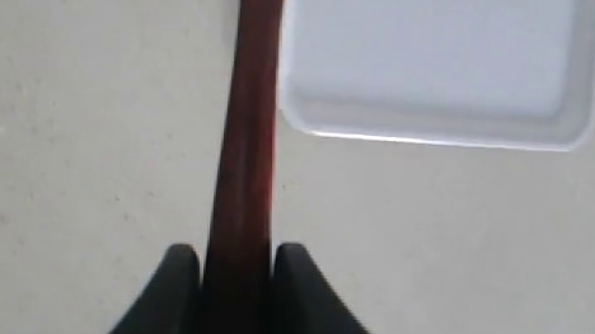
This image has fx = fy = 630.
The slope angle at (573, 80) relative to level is 23°.
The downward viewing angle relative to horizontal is 56°.
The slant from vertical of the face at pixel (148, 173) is 90°.
